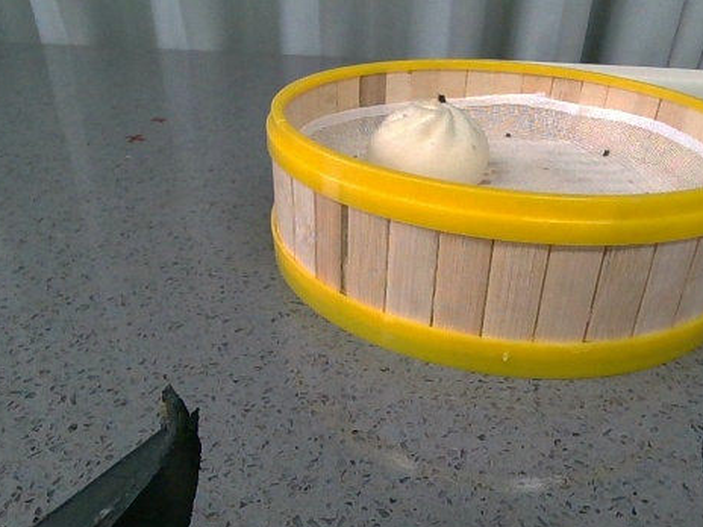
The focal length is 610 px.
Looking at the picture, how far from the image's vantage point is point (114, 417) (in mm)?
189

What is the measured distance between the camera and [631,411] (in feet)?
0.626

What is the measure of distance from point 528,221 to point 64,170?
30.5cm

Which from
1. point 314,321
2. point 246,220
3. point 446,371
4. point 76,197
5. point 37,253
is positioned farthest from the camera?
point 76,197

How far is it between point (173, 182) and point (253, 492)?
24.3 centimetres

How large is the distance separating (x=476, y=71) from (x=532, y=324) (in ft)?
0.709

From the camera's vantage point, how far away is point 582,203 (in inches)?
6.98

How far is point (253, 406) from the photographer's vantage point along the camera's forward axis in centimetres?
19.3

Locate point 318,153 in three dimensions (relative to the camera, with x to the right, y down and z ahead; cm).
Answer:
(-1.1, -3.7, 21.2)

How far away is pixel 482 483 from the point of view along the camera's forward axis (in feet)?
0.539

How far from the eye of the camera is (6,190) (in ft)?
1.154

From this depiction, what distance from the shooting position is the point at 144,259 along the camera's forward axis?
0.918 feet

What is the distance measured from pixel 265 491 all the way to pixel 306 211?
0.338 ft

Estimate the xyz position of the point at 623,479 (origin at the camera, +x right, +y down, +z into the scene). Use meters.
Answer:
(0.079, 0.062, 0.165)

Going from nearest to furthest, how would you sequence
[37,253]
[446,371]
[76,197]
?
[446,371] < [37,253] < [76,197]

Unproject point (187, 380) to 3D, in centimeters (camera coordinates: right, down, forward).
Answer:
(-5.5, 4.0, 20.5)

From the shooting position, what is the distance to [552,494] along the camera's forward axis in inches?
6.33

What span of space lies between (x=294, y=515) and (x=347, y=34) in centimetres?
68.8

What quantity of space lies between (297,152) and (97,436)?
114mm

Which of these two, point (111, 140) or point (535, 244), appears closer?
point (535, 244)

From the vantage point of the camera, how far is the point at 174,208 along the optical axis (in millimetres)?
332

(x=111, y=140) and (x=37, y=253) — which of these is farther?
(x=111, y=140)

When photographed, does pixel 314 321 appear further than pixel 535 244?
Yes
